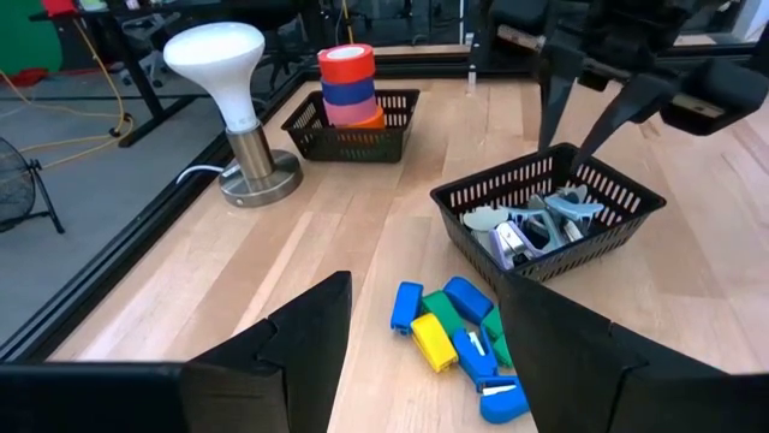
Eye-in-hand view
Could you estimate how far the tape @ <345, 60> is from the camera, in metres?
0.420 m
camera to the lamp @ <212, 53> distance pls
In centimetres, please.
35.4 cm
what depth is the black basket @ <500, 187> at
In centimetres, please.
36.7 cm
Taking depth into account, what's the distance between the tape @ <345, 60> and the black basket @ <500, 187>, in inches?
8.4 in
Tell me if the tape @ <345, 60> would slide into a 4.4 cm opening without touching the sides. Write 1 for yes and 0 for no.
0
